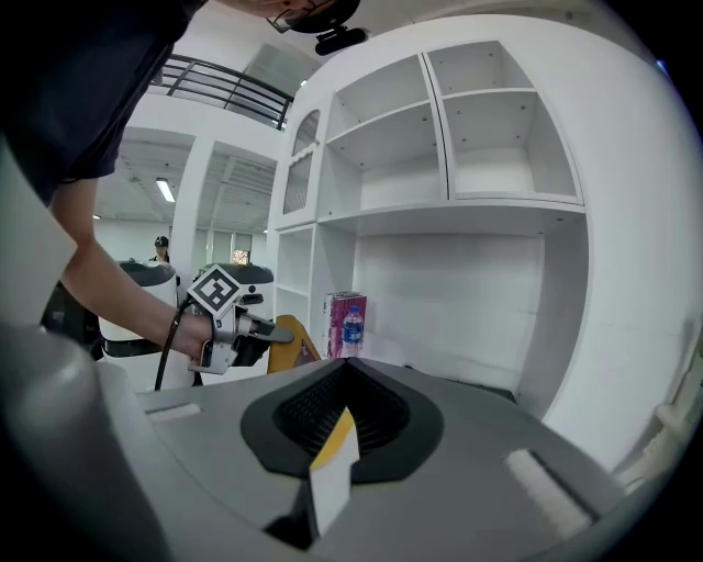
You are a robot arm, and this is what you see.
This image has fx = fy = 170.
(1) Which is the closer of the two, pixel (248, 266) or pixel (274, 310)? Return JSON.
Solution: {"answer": "pixel (274, 310)"}
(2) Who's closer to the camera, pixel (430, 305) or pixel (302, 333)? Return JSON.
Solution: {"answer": "pixel (302, 333)"}
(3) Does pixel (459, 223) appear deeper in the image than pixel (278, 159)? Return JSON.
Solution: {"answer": false}
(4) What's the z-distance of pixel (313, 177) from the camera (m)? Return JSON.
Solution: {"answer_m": 0.533}
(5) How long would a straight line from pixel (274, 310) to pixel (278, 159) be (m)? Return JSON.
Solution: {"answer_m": 1.891}
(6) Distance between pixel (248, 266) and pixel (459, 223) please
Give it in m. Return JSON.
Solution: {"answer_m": 1.248}
